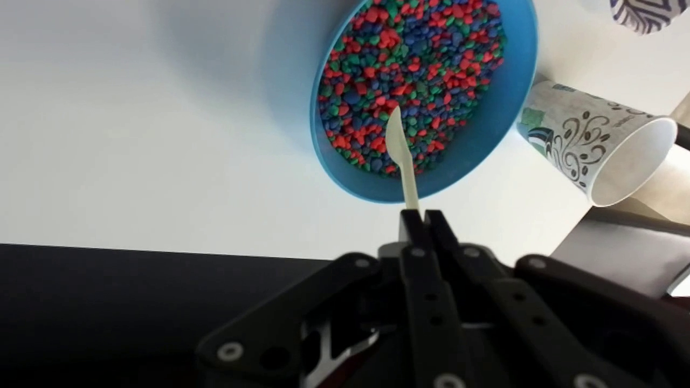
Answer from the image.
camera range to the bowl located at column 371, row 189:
305 mm
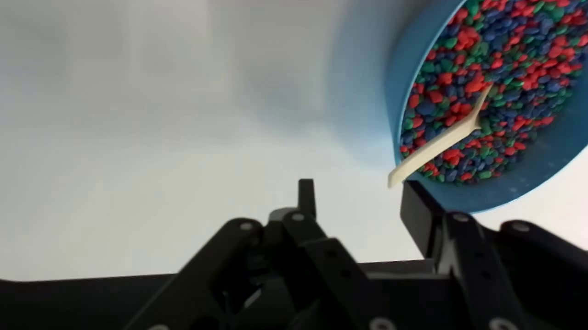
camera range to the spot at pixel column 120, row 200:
228 mm
